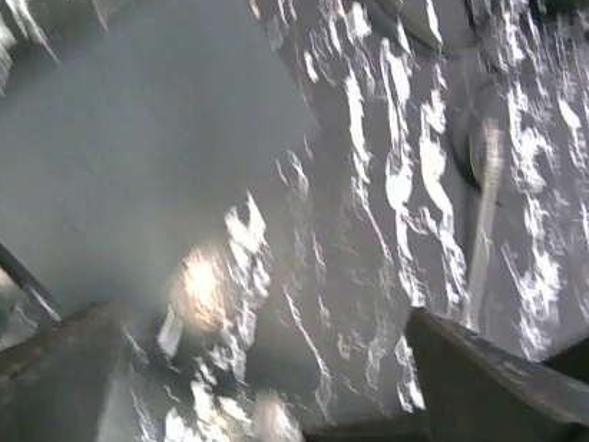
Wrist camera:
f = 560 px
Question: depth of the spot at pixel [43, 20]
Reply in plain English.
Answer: Maybe 23.3 cm.

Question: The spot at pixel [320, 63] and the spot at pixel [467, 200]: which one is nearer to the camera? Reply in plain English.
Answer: I'd say the spot at pixel [320, 63].

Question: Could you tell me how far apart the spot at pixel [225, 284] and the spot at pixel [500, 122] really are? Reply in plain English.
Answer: My estimate is 28.9 cm.

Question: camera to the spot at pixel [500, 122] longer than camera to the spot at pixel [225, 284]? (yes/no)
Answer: yes

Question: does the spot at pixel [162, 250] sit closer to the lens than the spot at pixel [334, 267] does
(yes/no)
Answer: yes

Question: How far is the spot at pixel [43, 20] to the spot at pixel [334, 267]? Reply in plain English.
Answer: 19.8 cm or so.

